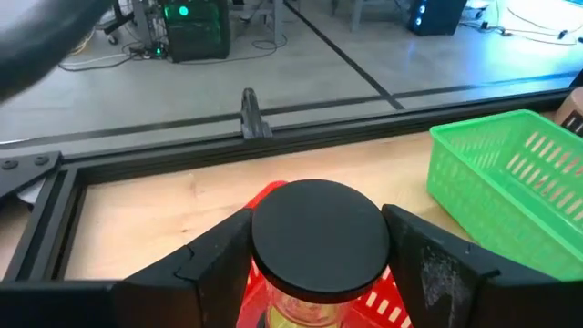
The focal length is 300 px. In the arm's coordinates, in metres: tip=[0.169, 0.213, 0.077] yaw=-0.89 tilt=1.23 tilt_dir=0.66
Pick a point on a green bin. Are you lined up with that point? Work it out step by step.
Green bin: at (498, 205)
Going straight down, the gripper lands at: (320, 218)
Offset right in the image ≈ 0.125 m
Offset up in the image ≈ 0.058 m
Image right, in the arm's axes = (cos(yaw), sin(yaw)) = (cos(-0.89), sin(-0.89)) = (0.629, -0.777)
Image up, in the arm's axes = (-sin(yaw), cos(yaw)) = (0.777, 0.629)
Move = offset right × image right + offset up × image up = 0.125 × (0.629, -0.777) + 0.058 × (0.777, 0.629) = (0.124, -0.061) m
Target = tip + move = (0.169, 0.213) + (0.124, -0.061) = (0.293, 0.152) m
Distance to move = √(0.124² + (-0.061)²) = 0.138 m
Lined up (within 0.02 m)? 0.138 ≥ 0.02, so no
